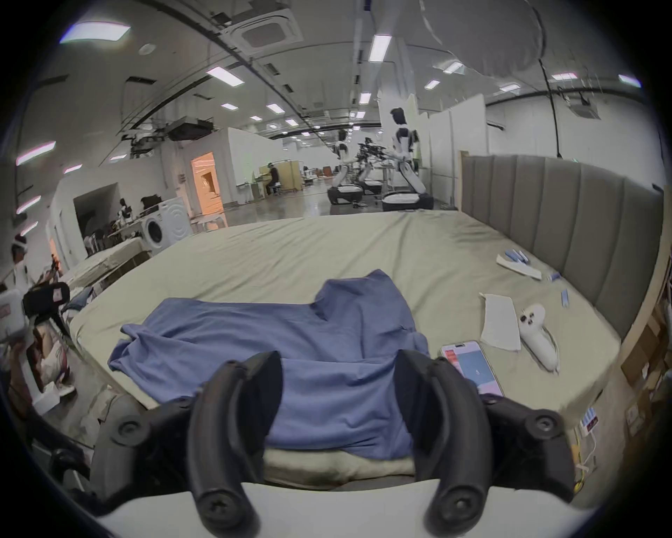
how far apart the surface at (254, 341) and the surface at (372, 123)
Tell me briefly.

I'd say 880.7 cm.

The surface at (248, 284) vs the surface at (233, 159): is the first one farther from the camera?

no

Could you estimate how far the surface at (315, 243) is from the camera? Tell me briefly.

About 71.8 cm.

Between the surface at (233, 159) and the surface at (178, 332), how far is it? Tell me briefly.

My estimate is 787.2 cm.

